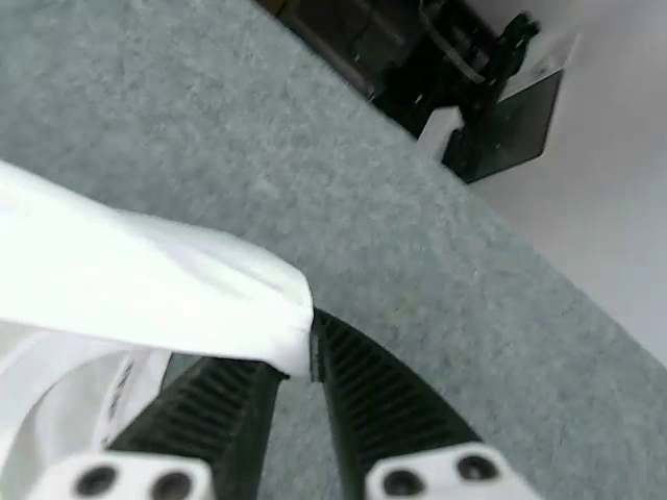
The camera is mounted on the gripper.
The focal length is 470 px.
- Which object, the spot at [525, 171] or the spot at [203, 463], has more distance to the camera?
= spot at [525, 171]
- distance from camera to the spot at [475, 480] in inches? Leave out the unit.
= 3.0
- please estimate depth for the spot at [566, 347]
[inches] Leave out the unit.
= 14.2
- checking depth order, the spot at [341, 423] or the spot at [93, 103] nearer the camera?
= spot at [341, 423]
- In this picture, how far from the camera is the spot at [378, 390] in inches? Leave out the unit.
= 3.8
